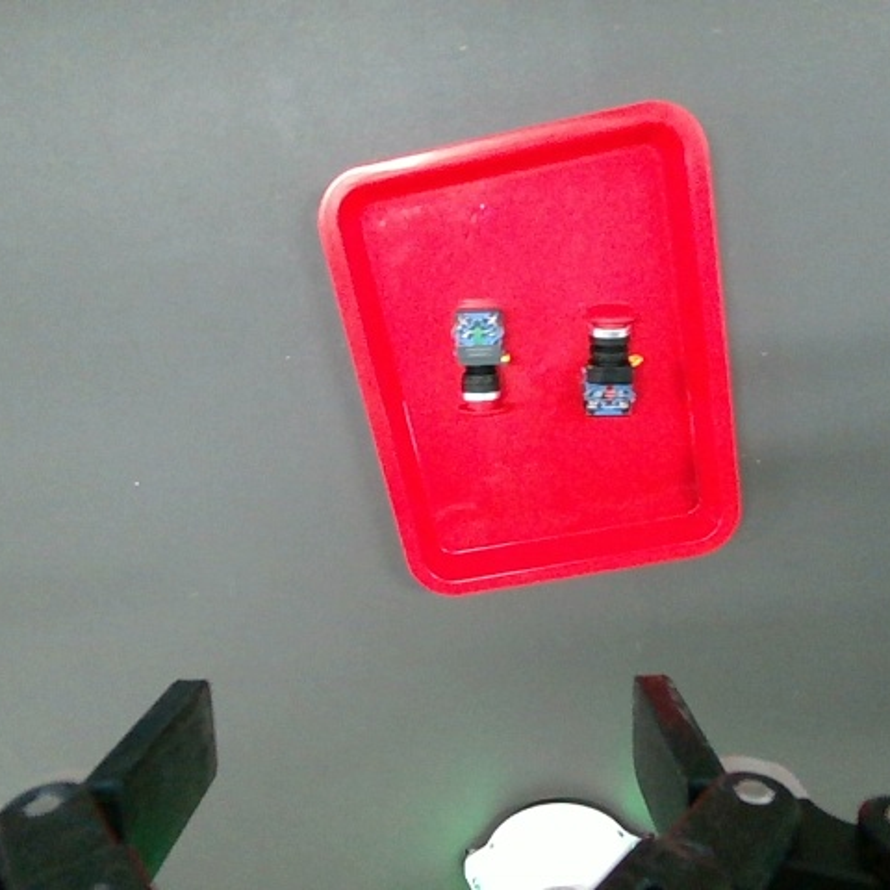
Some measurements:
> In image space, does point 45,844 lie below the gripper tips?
yes
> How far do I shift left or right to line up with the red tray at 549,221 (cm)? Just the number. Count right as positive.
6.6
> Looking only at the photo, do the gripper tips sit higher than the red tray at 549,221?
no
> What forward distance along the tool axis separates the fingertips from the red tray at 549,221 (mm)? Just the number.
370
